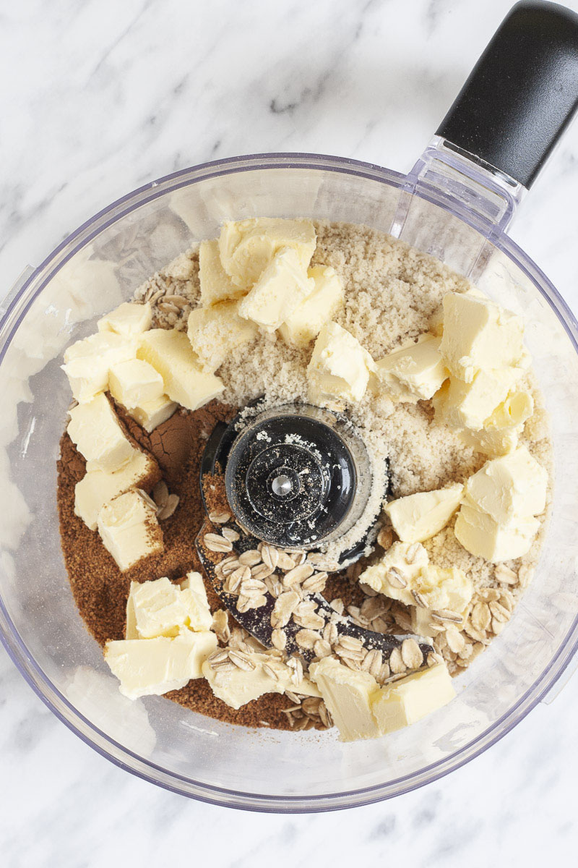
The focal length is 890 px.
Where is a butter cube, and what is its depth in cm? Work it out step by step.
Pixel: (254, 681)
Endpoints: (207, 681), (309, 680)
Apparent span = √((309 - 207)² + (681 - 680)²) = 102 px
True span ≈ 3.4 cm
Distance = focal length · true span / apparent span = 890 · 3.4 / 102 = 29.7 cm
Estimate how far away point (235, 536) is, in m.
0.305
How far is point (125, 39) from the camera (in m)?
0.324
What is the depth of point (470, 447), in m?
0.293
